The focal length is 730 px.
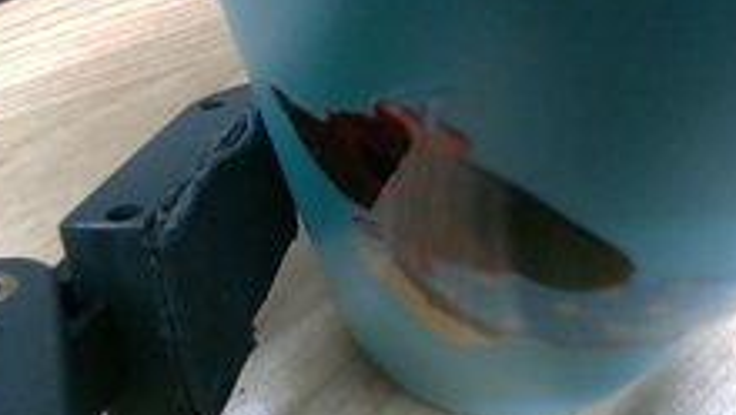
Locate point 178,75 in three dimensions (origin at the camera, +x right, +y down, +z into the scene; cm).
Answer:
(-3.6, -2.6, 14.6)

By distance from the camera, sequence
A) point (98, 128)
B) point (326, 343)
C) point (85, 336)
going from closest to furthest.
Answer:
point (85, 336), point (326, 343), point (98, 128)

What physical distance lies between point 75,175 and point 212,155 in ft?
0.201

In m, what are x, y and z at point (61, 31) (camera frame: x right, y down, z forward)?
(-0.059, -0.035, 0.152)

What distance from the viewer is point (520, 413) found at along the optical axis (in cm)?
10.4

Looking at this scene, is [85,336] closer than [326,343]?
Yes

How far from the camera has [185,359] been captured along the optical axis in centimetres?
7.8

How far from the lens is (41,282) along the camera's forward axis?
7.2 cm

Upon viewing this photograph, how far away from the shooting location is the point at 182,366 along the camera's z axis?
78 mm

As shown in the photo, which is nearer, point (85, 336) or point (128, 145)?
point (85, 336)

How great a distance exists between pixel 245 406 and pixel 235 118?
0.046 metres

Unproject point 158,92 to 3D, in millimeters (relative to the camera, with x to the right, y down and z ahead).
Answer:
(-39, -22, 144)

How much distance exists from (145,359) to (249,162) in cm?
2.4

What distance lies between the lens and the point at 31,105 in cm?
14.3

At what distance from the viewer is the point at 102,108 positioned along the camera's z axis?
143mm

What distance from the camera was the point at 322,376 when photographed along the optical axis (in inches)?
4.56

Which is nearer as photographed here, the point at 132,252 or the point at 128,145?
the point at 132,252

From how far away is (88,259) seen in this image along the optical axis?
0.241 feet

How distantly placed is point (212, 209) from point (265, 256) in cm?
1.5

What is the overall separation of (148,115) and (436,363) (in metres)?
0.079

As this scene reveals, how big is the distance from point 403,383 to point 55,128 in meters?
0.079

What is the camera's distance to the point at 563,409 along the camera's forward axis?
0.105 meters

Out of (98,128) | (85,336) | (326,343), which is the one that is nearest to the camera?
(85,336)
